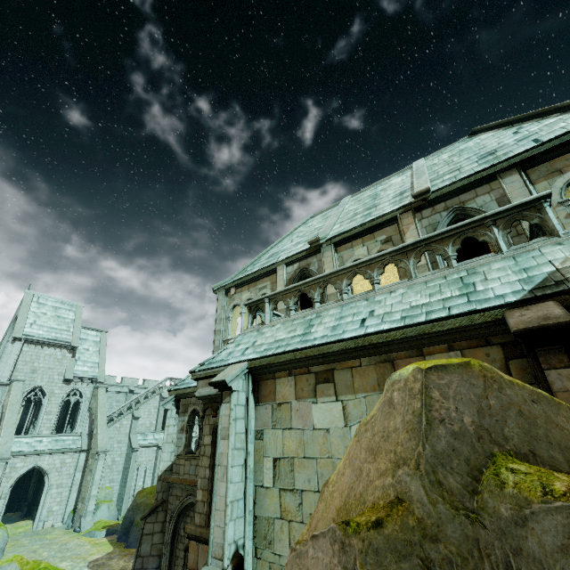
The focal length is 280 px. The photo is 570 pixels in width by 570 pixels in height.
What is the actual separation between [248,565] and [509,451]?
663cm

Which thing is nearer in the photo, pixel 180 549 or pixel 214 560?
pixel 214 560

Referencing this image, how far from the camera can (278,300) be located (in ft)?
33.4

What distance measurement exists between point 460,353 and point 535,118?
1177 cm

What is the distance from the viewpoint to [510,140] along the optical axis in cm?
1078

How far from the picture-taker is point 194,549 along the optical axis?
765cm

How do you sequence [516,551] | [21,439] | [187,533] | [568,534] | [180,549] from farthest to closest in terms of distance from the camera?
[21,439], [180,549], [187,533], [516,551], [568,534]

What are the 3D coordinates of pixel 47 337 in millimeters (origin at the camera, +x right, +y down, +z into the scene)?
(-24034, 5276, 28859)

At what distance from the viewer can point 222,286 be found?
1622 cm

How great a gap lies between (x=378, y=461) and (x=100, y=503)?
32885 millimetres

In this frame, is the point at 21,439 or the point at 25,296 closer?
the point at 21,439

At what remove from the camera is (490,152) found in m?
10.8

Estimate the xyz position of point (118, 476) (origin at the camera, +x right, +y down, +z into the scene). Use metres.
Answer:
(-18.09, 20.91, 31.05)

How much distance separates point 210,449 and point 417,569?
742 cm

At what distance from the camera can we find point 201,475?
844cm

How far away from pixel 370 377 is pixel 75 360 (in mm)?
35155

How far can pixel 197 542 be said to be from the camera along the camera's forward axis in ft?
25.2

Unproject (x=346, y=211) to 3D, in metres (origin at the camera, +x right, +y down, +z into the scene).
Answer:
(3.33, -3.96, 15.35)

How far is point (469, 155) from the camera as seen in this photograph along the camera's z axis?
11.9 metres

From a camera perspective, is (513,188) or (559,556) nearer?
(559,556)

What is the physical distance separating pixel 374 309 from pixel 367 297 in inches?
27.9

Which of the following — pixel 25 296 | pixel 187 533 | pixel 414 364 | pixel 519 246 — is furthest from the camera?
pixel 25 296

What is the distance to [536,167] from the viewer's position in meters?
8.62
